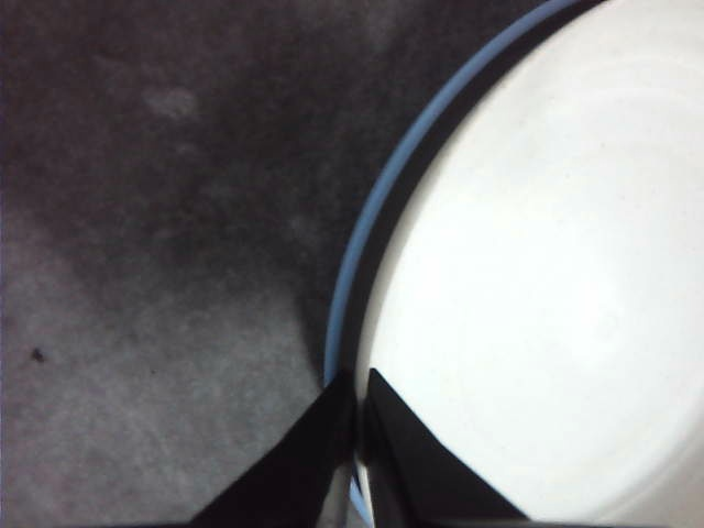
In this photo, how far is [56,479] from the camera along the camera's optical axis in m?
0.133

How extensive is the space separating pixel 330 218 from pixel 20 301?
78 mm

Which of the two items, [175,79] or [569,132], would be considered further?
[569,132]

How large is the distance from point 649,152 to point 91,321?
6.66 inches

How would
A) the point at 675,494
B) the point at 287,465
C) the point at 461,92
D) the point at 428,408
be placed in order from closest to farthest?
the point at 287,465 < the point at 461,92 < the point at 428,408 < the point at 675,494

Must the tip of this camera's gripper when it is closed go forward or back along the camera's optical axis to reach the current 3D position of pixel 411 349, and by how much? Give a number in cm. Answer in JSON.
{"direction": "forward", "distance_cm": 2.5}

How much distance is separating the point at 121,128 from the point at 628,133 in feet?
0.467

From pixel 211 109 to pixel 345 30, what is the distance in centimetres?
3.9

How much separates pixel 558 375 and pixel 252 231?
0.119 meters

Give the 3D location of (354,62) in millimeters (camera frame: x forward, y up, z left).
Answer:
(129, 52, 1)

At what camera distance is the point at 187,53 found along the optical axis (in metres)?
0.115

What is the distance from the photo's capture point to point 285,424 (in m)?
0.154

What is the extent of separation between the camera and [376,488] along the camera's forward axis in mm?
104

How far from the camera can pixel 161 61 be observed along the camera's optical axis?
0.113m

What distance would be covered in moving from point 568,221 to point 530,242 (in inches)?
0.57

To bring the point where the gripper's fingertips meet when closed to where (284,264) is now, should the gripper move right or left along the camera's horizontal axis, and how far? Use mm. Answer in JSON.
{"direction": "left", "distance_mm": 22}

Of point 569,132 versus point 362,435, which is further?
point 569,132

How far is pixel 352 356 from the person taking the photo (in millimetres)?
131

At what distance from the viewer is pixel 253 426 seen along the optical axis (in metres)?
0.150

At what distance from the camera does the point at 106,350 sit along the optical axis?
128mm

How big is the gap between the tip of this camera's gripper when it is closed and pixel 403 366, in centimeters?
2.8

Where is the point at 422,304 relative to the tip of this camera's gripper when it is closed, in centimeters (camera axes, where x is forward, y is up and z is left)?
(2.3, 1.8, -1.7)

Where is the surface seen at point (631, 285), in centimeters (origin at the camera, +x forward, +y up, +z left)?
(17.6, -0.7, -9.5)

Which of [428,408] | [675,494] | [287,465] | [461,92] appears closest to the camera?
[287,465]

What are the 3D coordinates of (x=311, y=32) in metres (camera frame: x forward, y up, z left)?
(0.123, 0.057, 0.012)

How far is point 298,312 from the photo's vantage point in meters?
0.144
